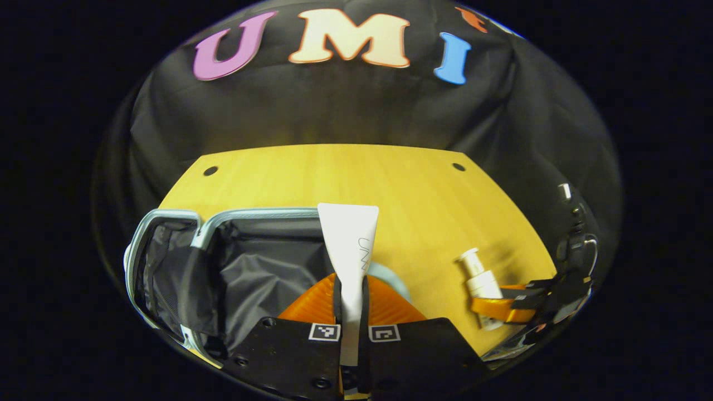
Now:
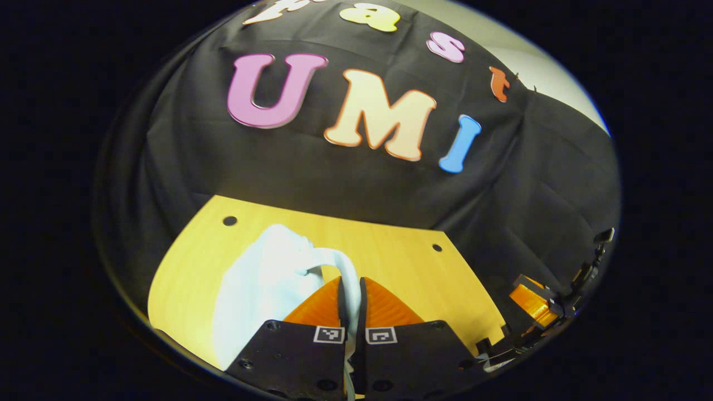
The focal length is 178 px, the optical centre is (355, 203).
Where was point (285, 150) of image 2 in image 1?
[255, 86]
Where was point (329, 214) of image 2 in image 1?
[321, 144]
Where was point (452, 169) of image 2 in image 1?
[452, 79]
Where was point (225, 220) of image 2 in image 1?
[206, 172]
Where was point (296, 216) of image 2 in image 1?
[282, 151]
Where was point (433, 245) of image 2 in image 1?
[454, 164]
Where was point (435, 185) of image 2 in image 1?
[438, 97]
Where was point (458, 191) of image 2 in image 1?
[467, 106]
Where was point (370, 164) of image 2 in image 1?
[350, 77]
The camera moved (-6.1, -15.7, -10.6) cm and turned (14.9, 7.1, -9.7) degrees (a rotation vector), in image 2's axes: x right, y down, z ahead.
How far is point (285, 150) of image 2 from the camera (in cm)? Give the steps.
Same point in image 1: (255, 86)
Lens distortion: too large to triangulate
Depth: about 53.8 cm
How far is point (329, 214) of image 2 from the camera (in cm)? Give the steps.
Same point in image 1: (321, 144)
Lens distortion: too large to triangulate
Depth: about 72.3 cm
